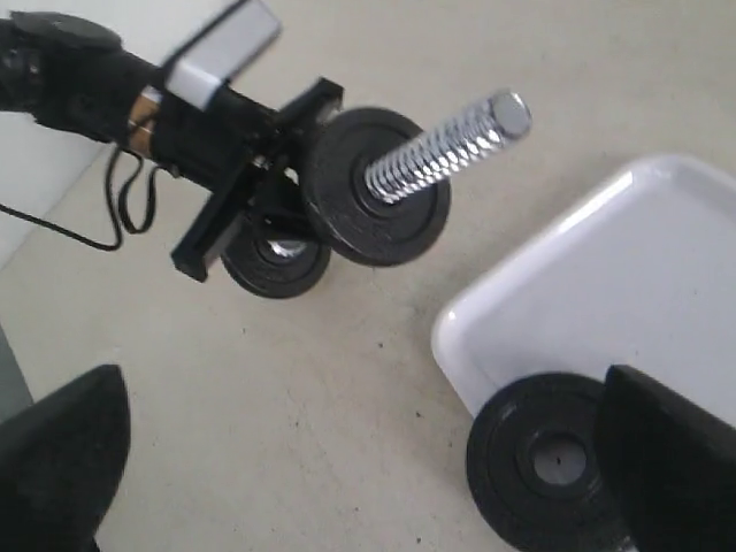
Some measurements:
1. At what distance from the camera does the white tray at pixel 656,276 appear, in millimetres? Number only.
324
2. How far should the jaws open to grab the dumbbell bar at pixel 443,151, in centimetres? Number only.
2.1
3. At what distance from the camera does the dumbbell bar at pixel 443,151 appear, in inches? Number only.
9.7
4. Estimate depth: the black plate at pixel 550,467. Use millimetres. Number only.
286
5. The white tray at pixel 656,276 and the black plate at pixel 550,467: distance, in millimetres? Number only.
124
